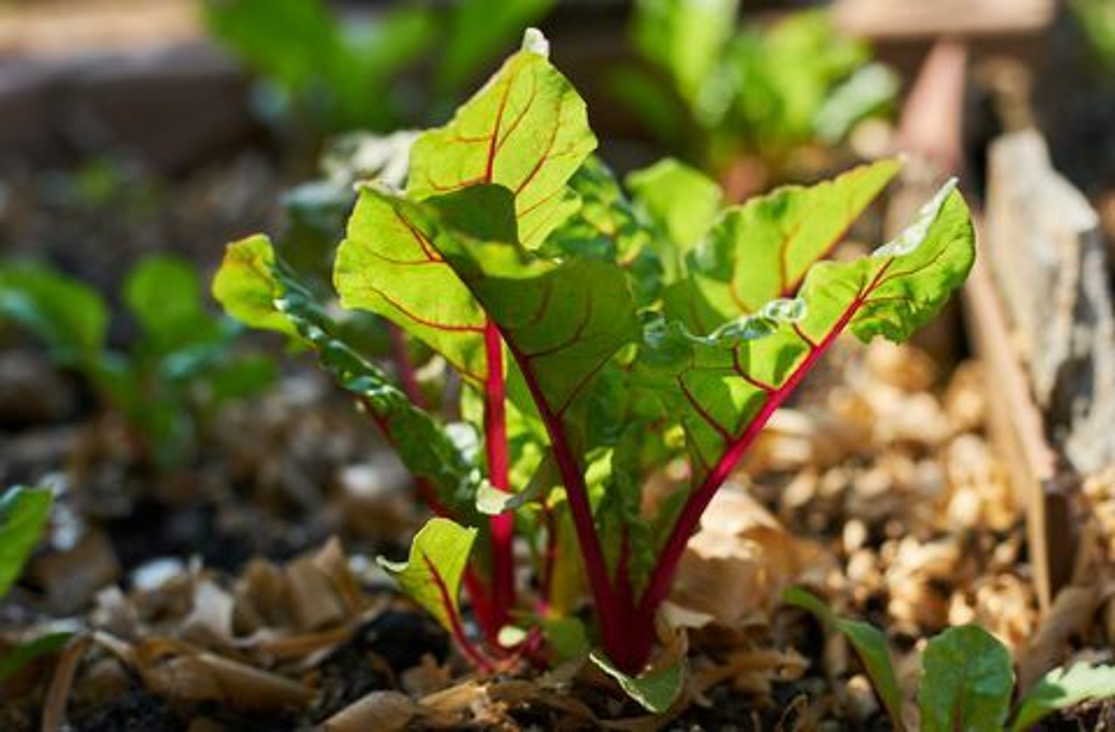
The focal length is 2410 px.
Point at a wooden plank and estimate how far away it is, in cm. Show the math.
Pixel: (990, 317)
Edges: (925, 61), (1060, 586)
Apparent size = sqrt((1060 - 925)**2 + (586 - 61)**2) = 542 px
Actual size ~ 17.7 cm
Depth = focal length * actual size / apparent size = 2410 * 17.7 / 542 = 78.7 cm
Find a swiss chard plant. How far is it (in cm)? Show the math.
Pixel: (584, 354)
Edges: (396, 445), (953, 187)
Apparent size = sqrt((953 - 396)**2 + (445 - 187)**2) = 614 px
Actual size ~ 15.8 cm
Depth = focal length * actual size / apparent size = 2410 * 15.8 / 614 = 62.0 cm
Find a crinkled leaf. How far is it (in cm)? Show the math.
Pixel: (802, 331)
Edges: (667, 410), (972, 231)
Apparent size = sqrt((972 - 667)**2 + (410 - 231)**2) = 354 px
Actual size ~ 8.8 cm
Depth = focal length * actual size / apparent size = 2410 * 8.8 / 354 = 59.9 cm
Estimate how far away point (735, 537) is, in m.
0.702
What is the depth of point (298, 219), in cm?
74.8
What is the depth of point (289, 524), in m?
0.852
